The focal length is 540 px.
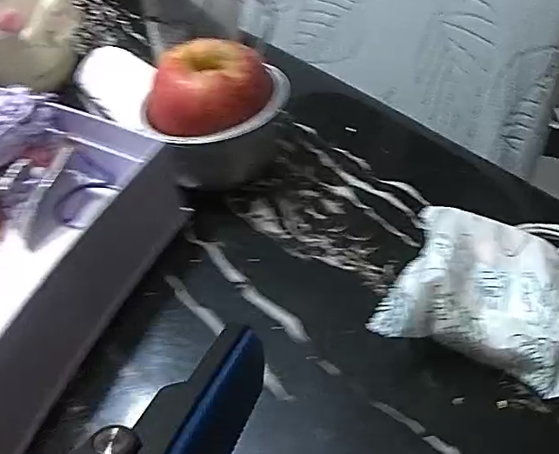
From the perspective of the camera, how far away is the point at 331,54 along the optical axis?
53.4 centimetres

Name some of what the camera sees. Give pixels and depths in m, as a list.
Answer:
- soft white pouch [481, 308]: 0.228 m

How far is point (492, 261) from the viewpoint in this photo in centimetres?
23.7

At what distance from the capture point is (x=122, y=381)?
262 mm

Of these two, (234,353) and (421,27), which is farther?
(421,27)

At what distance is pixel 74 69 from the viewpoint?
480 mm

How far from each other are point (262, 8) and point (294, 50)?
0.189m

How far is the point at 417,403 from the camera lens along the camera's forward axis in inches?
9.29

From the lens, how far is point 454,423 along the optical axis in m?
0.226

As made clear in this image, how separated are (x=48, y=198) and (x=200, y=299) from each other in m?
0.127

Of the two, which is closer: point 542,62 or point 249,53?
point 249,53

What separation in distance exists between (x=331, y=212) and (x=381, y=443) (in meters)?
0.148

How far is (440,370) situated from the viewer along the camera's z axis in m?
0.246

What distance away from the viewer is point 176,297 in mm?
295

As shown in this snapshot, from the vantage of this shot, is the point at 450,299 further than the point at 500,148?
No

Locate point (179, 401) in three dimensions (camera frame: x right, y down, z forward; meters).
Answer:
(-0.020, 0.032, 0.094)

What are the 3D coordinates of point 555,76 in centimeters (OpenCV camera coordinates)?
(22.6, -12.6, 38.8)

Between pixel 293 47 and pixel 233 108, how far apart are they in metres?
0.298
